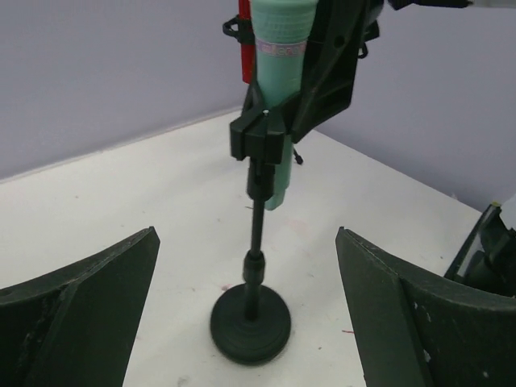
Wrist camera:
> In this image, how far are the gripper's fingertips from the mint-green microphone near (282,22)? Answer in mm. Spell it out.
One hundred fifty millimetres
